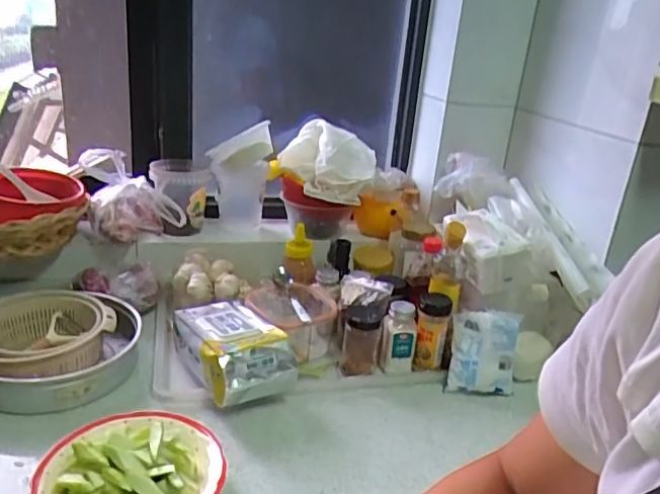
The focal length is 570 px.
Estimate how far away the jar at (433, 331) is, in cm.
96.4
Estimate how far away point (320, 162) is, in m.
1.115
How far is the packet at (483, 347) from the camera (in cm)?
91.6
